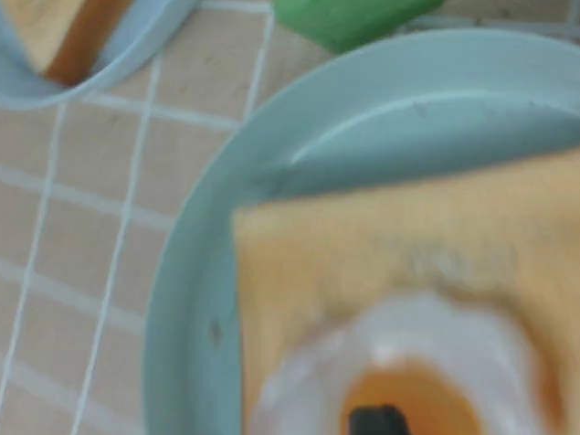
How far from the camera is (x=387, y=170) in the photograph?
25.7cm

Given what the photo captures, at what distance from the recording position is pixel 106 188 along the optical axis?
33.5 cm

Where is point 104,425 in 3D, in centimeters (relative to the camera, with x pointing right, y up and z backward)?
(-7.4, -8.2, -32.2)

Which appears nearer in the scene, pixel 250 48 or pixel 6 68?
pixel 250 48

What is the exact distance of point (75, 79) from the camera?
13.51 inches

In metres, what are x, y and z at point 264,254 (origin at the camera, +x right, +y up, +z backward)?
(-0.008, -0.011, -0.244)

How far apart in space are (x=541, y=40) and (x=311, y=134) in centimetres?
7.9

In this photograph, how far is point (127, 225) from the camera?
32.6cm

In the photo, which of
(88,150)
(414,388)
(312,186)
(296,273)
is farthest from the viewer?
(88,150)

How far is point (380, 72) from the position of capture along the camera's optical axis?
0.828 feet

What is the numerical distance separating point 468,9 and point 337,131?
0.052 m

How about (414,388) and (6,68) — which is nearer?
(414,388)

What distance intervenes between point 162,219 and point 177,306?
1.70 inches

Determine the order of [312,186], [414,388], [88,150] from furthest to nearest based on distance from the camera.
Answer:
[88,150] → [312,186] → [414,388]

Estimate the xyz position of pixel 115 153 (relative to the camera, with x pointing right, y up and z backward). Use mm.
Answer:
(-70, 26, -334)

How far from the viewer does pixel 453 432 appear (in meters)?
0.204

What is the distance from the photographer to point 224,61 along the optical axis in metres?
0.305

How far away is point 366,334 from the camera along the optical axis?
221 millimetres

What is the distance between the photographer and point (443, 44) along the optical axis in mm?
239

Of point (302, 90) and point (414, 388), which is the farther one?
point (302, 90)

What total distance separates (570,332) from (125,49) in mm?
189

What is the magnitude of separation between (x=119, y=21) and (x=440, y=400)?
200mm
